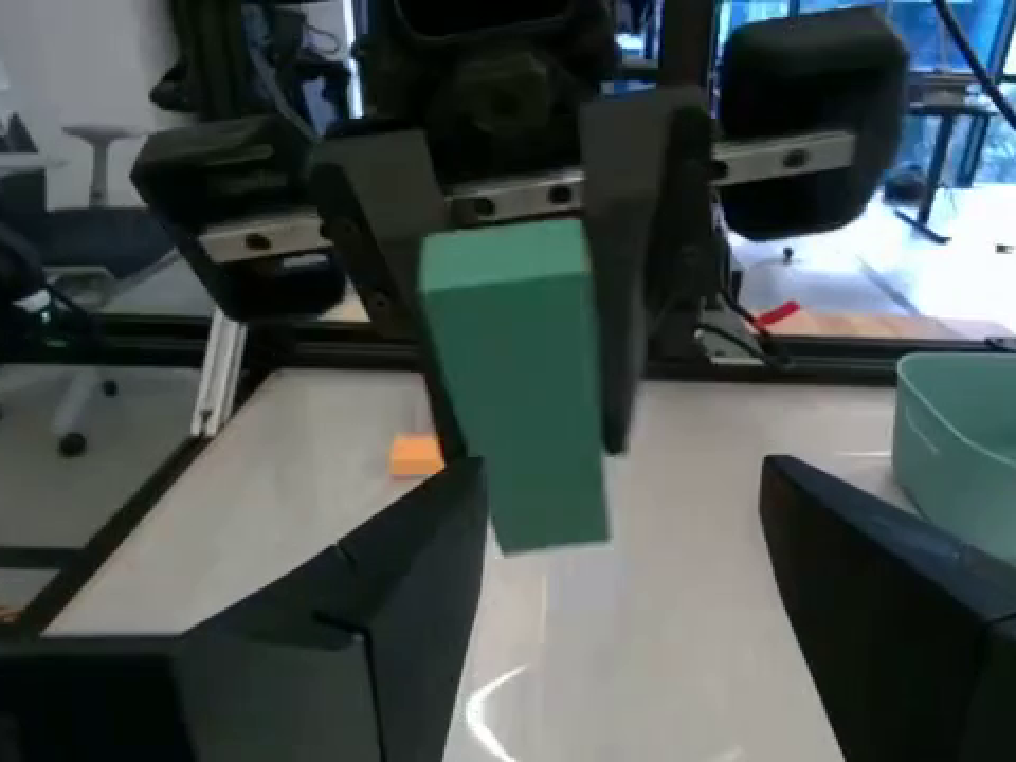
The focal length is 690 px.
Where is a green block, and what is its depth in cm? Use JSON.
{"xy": [506, 284], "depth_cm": 10.3}
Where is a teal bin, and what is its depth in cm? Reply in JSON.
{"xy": [991, 409], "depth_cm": 50.0}
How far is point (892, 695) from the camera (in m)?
0.074
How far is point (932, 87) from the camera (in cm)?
384.2
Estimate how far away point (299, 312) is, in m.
0.197
